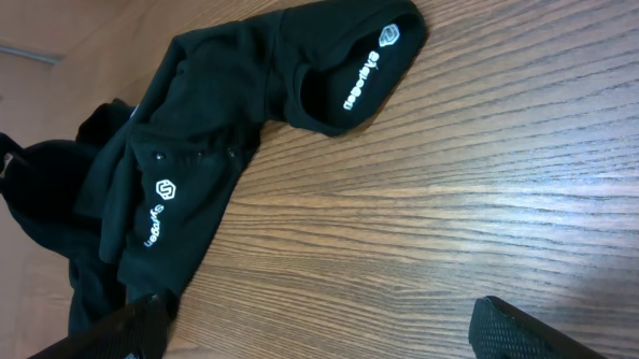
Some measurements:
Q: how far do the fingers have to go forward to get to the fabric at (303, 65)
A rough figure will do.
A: 24 centimetres
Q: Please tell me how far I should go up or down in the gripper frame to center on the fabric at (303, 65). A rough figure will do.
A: up: 4 centimetres
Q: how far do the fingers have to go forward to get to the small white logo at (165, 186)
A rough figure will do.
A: 27 centimetres
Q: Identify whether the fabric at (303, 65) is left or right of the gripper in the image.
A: left
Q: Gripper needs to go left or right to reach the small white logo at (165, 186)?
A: left
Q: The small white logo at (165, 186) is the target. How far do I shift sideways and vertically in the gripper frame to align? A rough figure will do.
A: left: 17 centimetres; down: 9 centimetres
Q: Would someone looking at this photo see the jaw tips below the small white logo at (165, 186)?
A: yes
